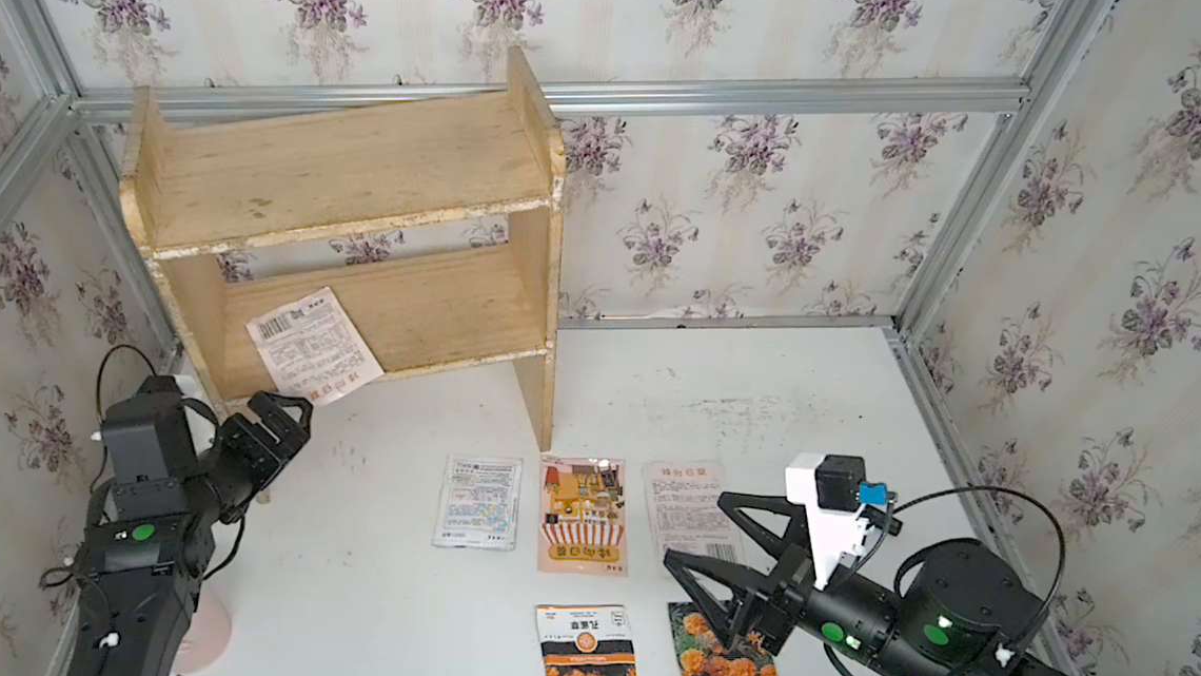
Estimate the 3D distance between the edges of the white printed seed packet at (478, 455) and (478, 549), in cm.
13.5
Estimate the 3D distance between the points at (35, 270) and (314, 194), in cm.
42.3
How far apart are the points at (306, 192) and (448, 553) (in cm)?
47.5
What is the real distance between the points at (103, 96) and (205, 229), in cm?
38.5
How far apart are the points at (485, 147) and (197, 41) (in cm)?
40.3
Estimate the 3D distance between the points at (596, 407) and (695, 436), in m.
0.148
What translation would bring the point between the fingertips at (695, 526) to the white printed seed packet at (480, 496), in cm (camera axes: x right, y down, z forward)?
-19.4, 2.7, 39.7
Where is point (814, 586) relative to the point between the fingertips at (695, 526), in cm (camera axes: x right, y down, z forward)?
6.9, 3.1, -7.1
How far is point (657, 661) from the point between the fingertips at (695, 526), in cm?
32.9
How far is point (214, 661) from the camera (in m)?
0.881
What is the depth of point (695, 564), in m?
0.569
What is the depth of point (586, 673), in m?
0.871
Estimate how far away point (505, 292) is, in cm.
97.4
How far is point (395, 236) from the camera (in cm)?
115.4
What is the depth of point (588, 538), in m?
0.985
